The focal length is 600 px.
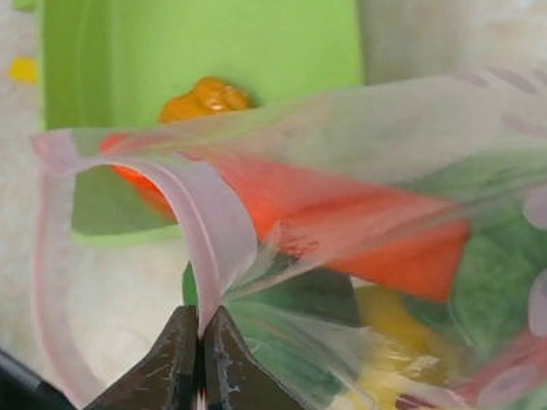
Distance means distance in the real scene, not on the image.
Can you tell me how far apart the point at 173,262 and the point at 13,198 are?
22.9cm

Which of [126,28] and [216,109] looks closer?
[216,109]

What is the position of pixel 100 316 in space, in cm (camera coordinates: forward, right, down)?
(53.4, -16.0, 10.3)

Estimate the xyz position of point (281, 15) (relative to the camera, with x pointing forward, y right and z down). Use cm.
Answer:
(49.9, 0.5, -15.4)

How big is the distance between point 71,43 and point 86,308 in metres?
0.246

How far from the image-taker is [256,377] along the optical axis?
97 millimetres

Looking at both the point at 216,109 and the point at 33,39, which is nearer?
the point at 216,109

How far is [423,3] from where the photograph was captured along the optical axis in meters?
0.448

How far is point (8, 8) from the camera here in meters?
0.676

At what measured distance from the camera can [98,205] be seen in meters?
0.470

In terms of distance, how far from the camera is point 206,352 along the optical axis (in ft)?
0.368

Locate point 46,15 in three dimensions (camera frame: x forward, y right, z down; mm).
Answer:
(525, -204, -170)

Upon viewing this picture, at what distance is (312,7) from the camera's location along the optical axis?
48.6 centimetres

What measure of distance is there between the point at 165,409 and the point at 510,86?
0.368 meters

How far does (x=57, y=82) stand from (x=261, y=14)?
0.188 metres

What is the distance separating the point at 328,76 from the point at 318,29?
41 millimetres

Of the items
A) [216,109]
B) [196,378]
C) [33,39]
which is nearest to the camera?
[196,378]

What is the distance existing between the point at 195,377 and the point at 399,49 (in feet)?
1.280

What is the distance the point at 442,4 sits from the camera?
44.2 centimetres

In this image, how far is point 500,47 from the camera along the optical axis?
0.418 m

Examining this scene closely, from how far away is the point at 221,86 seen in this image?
49.3 cm

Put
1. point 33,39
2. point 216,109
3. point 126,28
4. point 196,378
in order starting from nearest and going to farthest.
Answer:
point 196,378 < point 216,109 < point 126,28 < point 33,39
